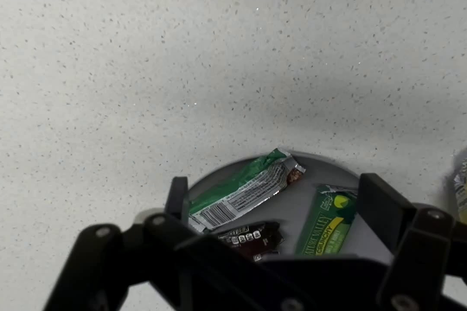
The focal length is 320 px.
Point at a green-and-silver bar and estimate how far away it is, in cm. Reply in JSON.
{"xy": [243, 190], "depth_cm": 31.9}
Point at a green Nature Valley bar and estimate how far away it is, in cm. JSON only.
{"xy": [326, 224], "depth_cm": 33.1}
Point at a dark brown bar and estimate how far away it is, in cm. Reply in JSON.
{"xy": [252, 240], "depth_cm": 35.6}
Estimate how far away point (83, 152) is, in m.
0.341
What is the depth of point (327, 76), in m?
0.291
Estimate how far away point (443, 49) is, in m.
0.274
